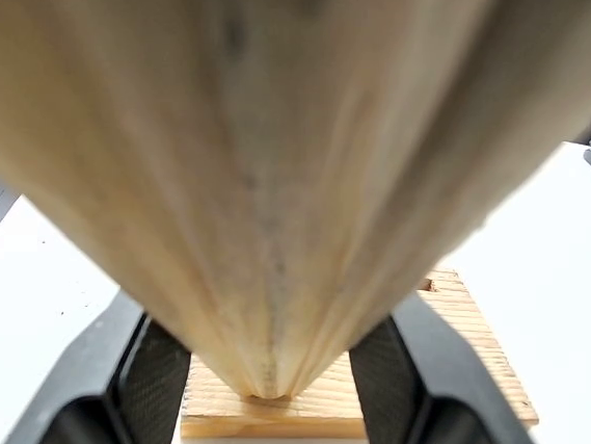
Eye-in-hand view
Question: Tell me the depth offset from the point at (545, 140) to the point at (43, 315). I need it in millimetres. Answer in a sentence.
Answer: From the viewpoint, the point at (43, 315) is farther than the point at (545, 140) by approximately 148 millimeters.

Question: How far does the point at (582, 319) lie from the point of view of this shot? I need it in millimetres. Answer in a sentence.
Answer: The camera is separated from the point at (582, 319) by 285 millimeters.

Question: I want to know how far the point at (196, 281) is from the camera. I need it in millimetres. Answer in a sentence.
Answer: The point at (196, 281) is at a depth of 57 millimeters.

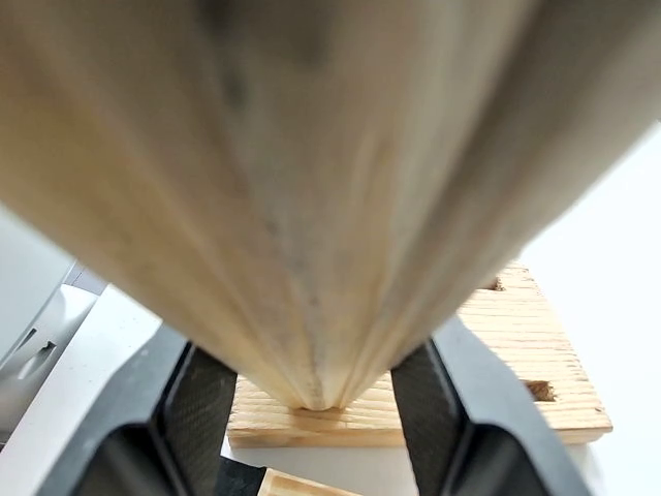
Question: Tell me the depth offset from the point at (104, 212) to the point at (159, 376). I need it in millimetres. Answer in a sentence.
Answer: From the viewpoint, the point at (159, 376) is farther than the point at (104, 212) by approximately 24 millimeters.

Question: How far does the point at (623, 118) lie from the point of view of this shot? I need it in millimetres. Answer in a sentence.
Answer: The camera is separated from the point at (623, 118) by 34 millimeters.

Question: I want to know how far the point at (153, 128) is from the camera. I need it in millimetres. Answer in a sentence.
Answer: The point at (153, 128) is at a depth of 31 millimeters.

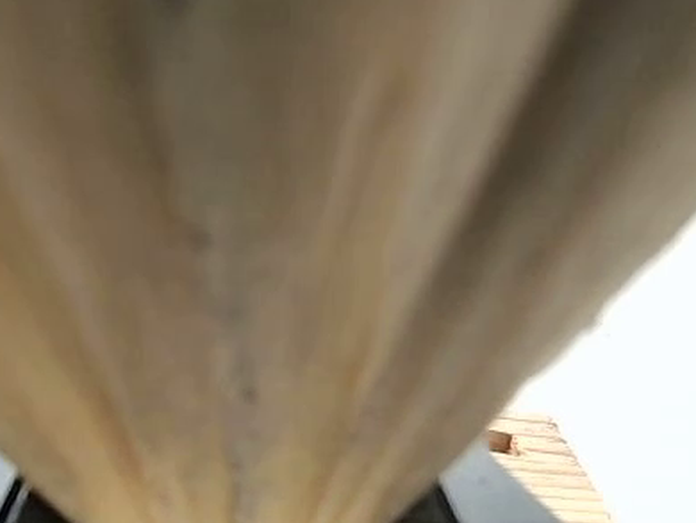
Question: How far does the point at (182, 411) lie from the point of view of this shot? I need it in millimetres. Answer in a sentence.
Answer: The camera is separated from the point at (182, 411) by 52 millimeters.

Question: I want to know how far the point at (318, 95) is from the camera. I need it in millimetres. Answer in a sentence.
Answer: The point at (318, 95) is at a depth of 40 millimeters.

